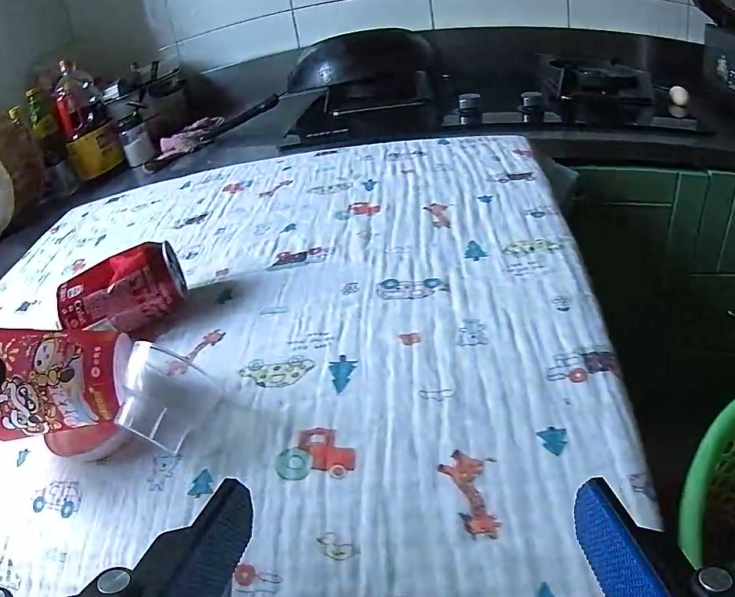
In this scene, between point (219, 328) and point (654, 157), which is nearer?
point (219, 328)

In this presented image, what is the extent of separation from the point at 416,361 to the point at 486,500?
0.105 m

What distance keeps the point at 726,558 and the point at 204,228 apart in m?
0.592

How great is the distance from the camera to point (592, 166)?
2.108 ft

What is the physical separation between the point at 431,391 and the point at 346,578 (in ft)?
0.391

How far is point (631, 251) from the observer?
2.336ft

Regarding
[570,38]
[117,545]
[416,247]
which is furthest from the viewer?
[570,38]

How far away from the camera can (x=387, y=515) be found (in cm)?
21.2

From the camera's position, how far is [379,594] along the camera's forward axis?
7.06 inches

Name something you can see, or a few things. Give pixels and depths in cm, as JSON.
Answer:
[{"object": "can", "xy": [122, 289], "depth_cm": 34.1}, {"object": "wok", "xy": [365, 57], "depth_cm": 80.5}, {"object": "cup", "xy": [64, 390], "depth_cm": 24.3}]

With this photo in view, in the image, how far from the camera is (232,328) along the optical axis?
0.354 m

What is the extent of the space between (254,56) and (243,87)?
87 mm

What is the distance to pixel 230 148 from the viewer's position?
2.681ft

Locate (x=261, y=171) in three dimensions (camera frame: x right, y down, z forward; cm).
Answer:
(-14.7, -17.7, 63.3)

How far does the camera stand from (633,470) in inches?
7.92

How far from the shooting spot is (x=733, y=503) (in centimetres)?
28.2

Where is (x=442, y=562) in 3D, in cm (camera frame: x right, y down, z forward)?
(3.2, 11.7, 18.7)

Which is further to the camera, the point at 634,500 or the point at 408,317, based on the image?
the point at 408,317
